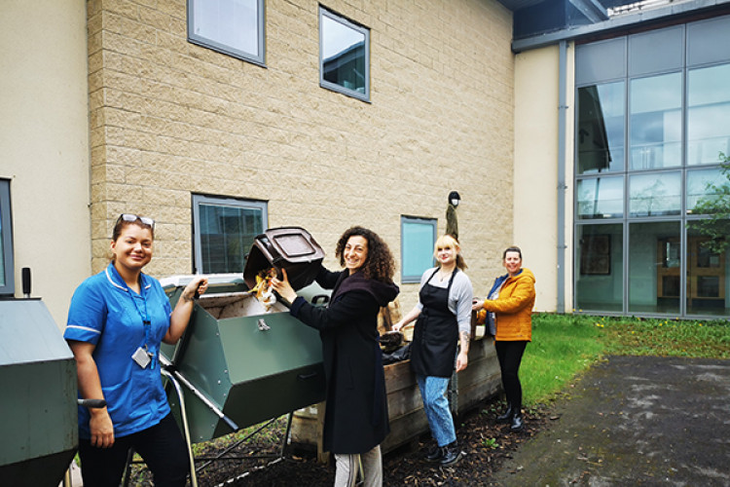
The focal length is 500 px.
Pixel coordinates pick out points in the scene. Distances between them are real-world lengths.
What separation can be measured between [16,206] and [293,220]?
3359 millimetres

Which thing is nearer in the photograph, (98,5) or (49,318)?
(49,318)

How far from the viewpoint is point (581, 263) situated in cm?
1300

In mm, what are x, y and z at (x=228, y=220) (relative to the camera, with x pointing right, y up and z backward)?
(-1787, 299, -6547)

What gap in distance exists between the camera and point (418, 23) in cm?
976

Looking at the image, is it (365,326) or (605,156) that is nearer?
(365,326)

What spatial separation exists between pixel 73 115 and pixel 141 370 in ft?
13.4

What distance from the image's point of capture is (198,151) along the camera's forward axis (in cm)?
614

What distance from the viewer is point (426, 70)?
9.96m

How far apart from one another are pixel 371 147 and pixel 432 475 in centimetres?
585

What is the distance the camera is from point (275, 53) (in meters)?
7.06

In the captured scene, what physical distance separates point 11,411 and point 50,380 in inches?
6.4

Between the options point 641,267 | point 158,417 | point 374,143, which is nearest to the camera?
point 158,417

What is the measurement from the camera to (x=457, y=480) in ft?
12.9

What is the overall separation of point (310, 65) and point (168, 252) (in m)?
3.57

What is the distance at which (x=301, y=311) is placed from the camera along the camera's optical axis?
118 inches

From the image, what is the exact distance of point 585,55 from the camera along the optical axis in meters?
13.0

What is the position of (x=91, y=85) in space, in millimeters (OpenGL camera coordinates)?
(-2974, 1723, -5457)

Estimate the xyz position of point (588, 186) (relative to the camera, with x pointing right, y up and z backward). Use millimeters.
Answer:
(5793, 1477, -12992)

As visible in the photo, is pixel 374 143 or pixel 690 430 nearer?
pixel 690 430

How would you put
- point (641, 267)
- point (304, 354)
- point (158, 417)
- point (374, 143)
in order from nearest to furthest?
point (158, 417), point (304, 354), point (374, 143), point (641, 267)

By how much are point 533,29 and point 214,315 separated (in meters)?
12.7

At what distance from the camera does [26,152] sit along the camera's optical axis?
16.6 feet
